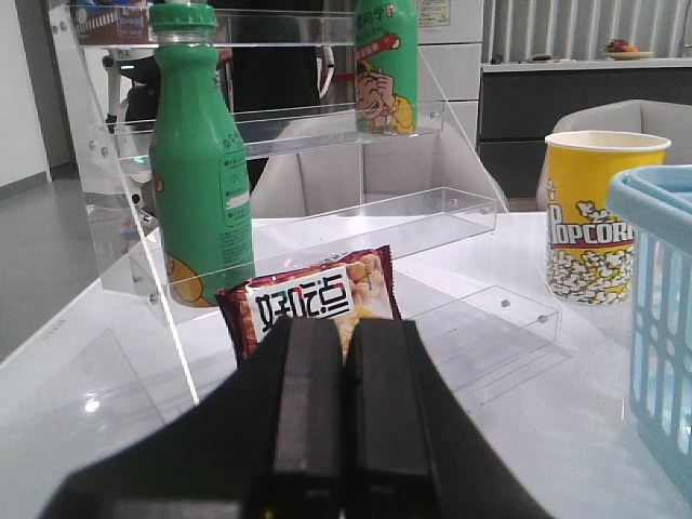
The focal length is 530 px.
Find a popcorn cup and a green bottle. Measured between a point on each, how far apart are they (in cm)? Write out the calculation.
Popcorn cup: pixel (589, 240), depth ≈ 56.5 cm
Green bottle: pixel (198, 148), depth ≈ 35.2 cm
Gap across the image ≈ 36.1 cm
Depth gap = 56.5 − 35.2 = 21.3 cm
Total distance = √(gap across the image² + depth gap²) = √(36.1² + 21.3²) = 41.9 cm
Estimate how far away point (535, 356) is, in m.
0.50
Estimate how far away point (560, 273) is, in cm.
60.0
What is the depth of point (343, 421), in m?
0.08
